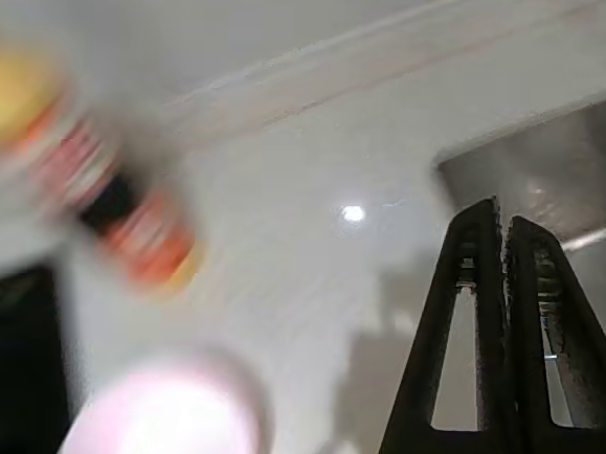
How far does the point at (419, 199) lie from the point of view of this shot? The z-distance from the camera to the point at (419, 199) is 20.4 inches.
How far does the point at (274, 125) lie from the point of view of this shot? The z-distance from the camera to the point at (274, 125) is 23.7 inches.
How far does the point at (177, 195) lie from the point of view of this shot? The z-distance from the camera to the point at (177, 195) is 23.2 inches.
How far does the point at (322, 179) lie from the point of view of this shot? The z-distance from the camera to the point at (322, 179) is 22.0 inches.
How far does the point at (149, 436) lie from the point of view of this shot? The z-distance from the camera to the point at (149, 436) is 18.3 inches.
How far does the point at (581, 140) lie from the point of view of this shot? The z-distance from the camera to the point at (581, 140) is 22.3 inches.
